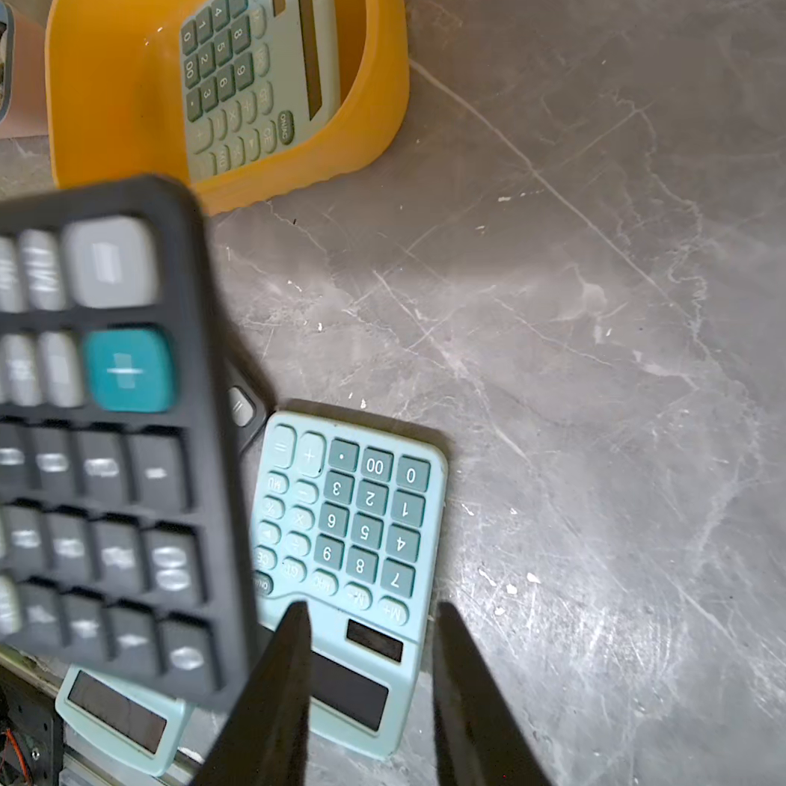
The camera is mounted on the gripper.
Query: Left/right offset of the light-blue calculator at x=348, y=502 with respect to the end effector? Roughly is fine.
Result: Left: 8 mm.
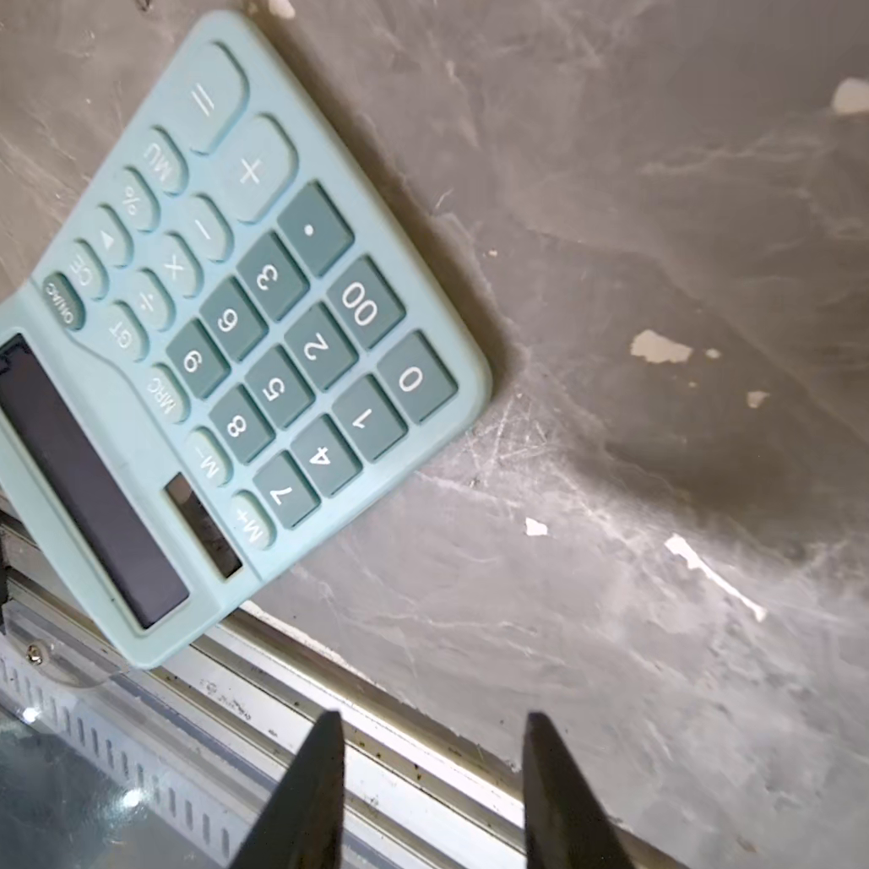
Query: Left/right offset of the light-blue calculator at x=228, y=361 with respect to the end effector? Roughly is fine.
Result: Left: 56 mm.
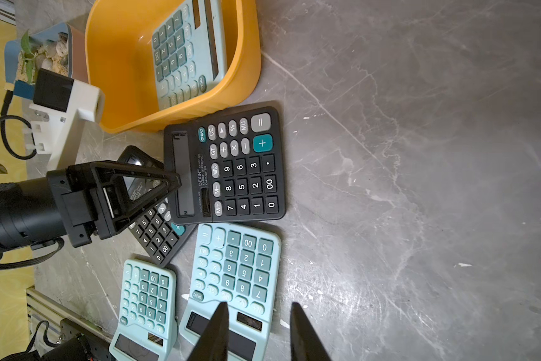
Query: Left/right offset of the light-blue calculator at x=237, y=256 with respect to the end effector? Roughly is fine.
Result: Left: 23 mm.
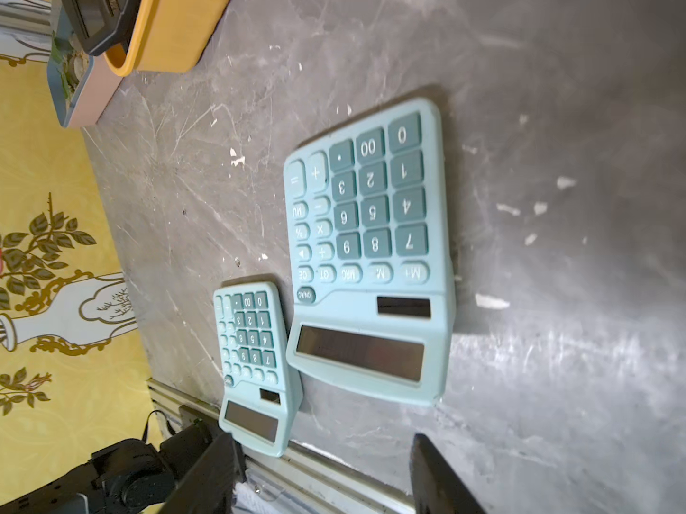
Query: Left/right offset of the light-blue calculator at x=365, y=190 with respect to the end effector? Roughly is fine.
Result: Right: 28 mm.
